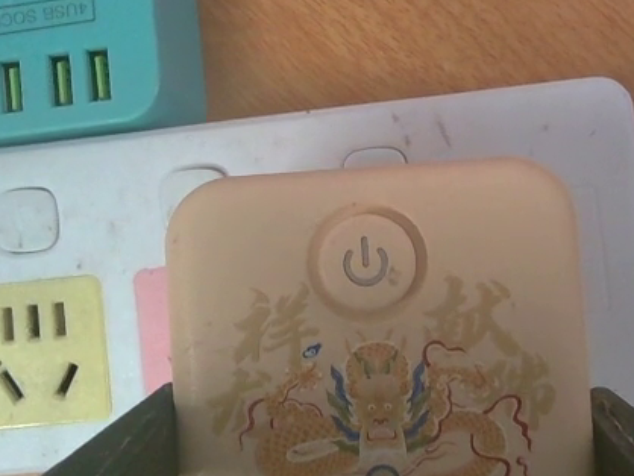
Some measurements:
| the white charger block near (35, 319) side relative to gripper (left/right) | left |
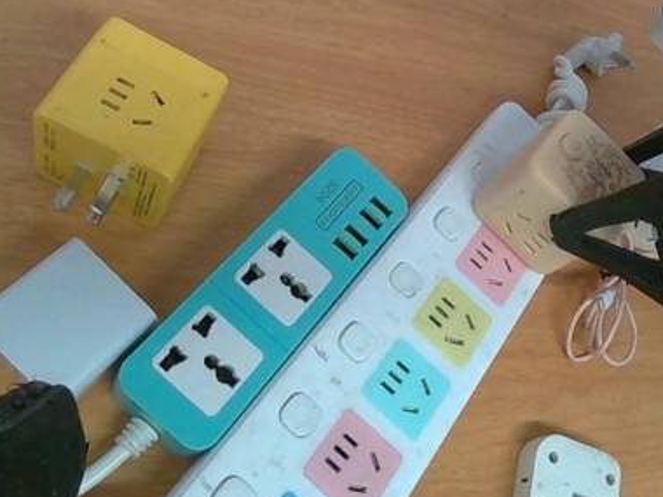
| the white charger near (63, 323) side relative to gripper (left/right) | left |
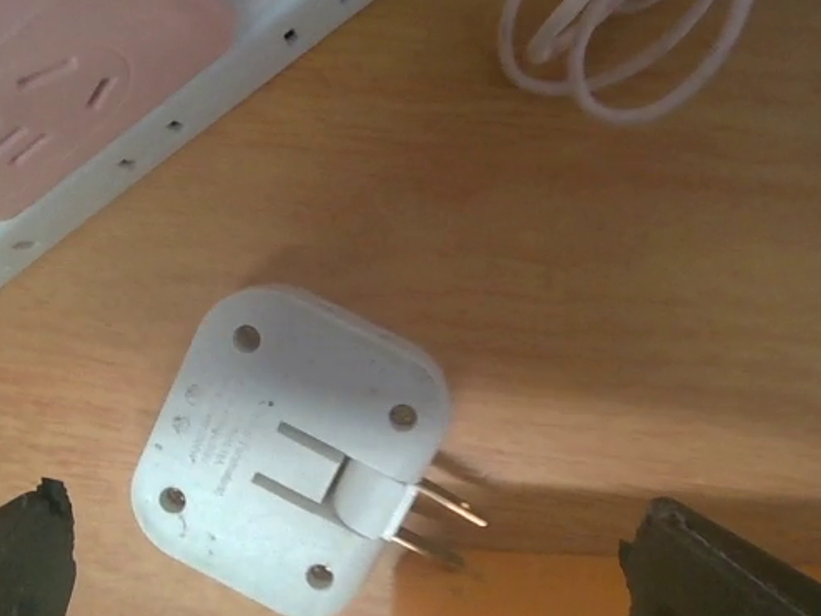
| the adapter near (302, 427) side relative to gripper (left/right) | left |
